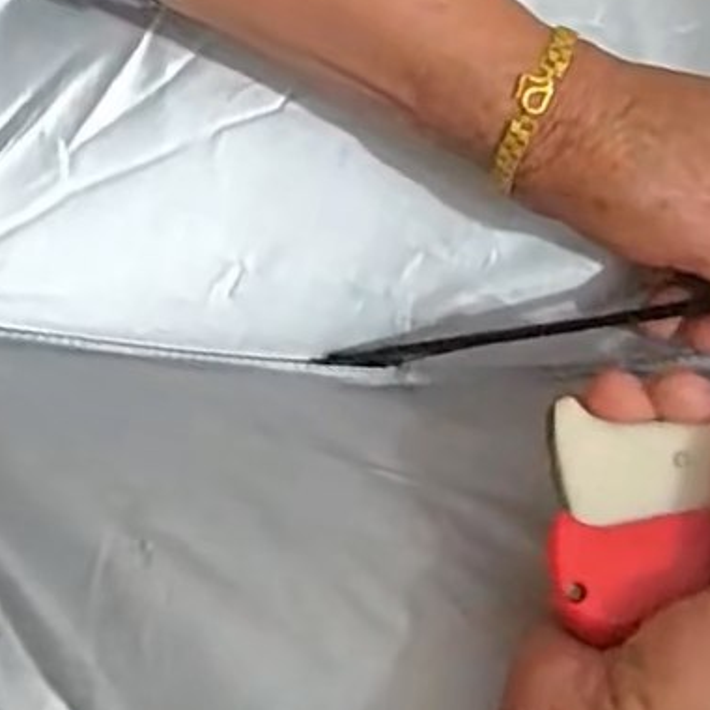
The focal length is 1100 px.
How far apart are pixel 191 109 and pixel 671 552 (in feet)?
0.68

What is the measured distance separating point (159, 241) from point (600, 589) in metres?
0.18

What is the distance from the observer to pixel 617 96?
0.911ft

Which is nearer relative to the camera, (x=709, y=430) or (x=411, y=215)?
(x=709, y=430)

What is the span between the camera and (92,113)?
1.195 ft

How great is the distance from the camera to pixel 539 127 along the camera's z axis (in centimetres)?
28.0

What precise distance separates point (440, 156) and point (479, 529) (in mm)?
123

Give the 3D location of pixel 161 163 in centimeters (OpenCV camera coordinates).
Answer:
(-6.2, -6.2, 36.8)

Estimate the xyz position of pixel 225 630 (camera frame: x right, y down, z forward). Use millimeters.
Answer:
(-37, 79, 319)

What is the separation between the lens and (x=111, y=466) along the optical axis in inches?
13.73

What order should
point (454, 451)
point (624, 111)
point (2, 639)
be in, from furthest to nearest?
point (454, 451) > point (2, 639) > point (624, 111)

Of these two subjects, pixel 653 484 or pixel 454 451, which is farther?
pixel 454 451

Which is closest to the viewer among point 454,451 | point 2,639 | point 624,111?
point 624,111

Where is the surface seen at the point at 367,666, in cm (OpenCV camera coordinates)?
(0.4, 8.9, 31.6)

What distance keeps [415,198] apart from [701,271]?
112mm

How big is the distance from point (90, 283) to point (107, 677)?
0.13 metres

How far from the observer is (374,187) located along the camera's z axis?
0.37m

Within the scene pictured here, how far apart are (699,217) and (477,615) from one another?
0.13 meters

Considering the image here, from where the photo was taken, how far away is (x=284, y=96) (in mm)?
366

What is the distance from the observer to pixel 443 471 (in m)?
0.35

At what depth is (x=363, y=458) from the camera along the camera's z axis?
0.36 meters

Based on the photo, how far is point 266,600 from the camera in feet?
1.07

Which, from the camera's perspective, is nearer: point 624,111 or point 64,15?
point 624,111
